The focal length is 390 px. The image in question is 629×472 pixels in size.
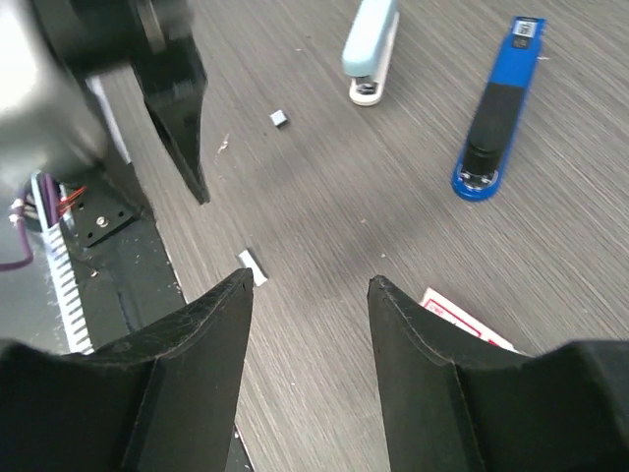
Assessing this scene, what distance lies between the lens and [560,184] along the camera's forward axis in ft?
0.95

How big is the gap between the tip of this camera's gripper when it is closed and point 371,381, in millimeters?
172

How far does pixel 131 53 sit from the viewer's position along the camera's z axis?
0.433 ft

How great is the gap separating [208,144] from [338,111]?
5.40 inches

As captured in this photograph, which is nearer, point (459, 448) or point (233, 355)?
point (459, 448)

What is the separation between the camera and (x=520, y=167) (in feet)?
0.99

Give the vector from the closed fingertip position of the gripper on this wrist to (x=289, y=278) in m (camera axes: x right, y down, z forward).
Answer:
(-0.020, 0.019, 0.180)

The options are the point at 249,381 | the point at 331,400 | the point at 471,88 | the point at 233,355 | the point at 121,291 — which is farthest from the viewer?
the point at 121,291

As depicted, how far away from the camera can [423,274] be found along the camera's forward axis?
11.78 inches

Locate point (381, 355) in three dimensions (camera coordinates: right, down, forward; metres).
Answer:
(0.020, 0.037, 0.119)

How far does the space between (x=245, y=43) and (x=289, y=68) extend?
0.228 ft

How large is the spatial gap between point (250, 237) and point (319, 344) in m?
0.12

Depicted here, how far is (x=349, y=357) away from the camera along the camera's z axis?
0.974 feet

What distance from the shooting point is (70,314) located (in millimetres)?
379

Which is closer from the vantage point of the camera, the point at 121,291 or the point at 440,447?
the point at 440,447

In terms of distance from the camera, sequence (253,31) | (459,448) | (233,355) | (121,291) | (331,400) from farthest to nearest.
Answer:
1. (253,31)
2. (121,291)
3. (331,400)
4. (233,355)
5. (459,448)

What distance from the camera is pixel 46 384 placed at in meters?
0.04

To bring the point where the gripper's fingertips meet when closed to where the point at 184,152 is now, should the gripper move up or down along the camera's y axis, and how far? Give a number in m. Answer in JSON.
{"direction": "up", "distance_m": 0.057}

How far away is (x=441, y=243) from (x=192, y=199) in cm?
23.9

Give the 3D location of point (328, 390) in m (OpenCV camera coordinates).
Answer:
(0.010, 0.119, 0.294)

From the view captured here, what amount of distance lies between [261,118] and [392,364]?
1.080 ft

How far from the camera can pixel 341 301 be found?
1.021 ft

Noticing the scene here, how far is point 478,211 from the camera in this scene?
30.2cm

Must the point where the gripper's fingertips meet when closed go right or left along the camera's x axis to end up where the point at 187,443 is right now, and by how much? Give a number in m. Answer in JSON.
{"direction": "left", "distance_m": 0.023}

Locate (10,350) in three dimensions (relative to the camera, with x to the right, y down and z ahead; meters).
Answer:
(-0.029, 0.011, 0.037)

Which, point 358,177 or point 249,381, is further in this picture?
point 358,177

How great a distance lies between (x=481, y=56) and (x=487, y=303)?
21.8 cm
